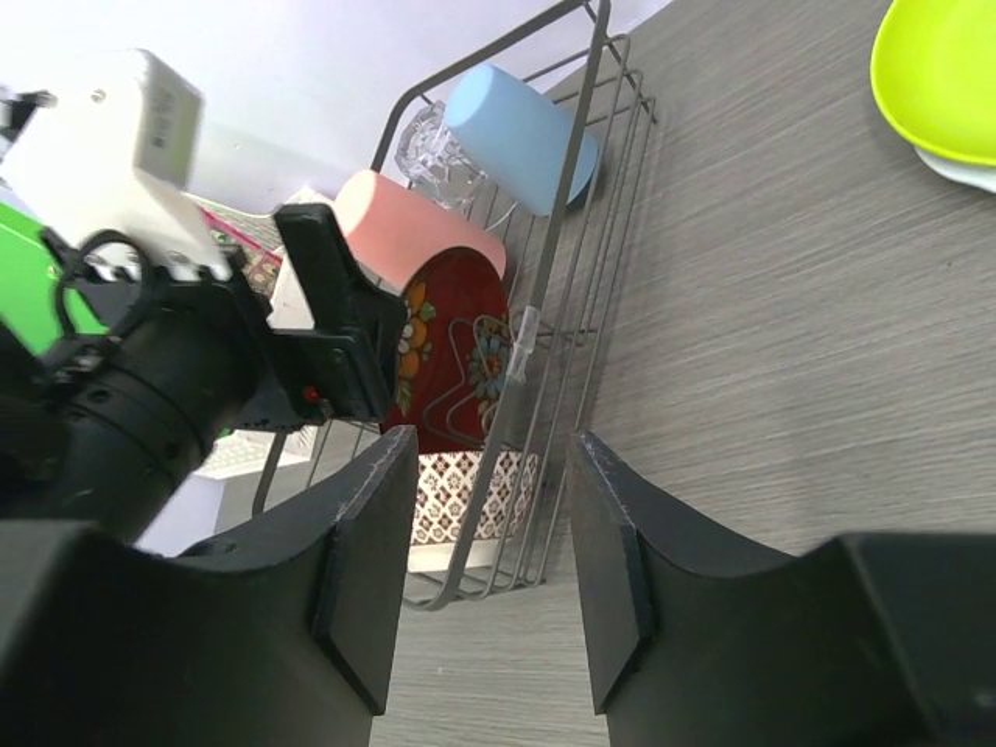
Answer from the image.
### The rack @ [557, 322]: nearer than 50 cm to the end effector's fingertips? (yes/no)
yes

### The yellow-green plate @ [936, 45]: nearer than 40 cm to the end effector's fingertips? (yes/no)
yes

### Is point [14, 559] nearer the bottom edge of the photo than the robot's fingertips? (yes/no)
yes

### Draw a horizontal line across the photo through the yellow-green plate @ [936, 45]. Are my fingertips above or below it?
below

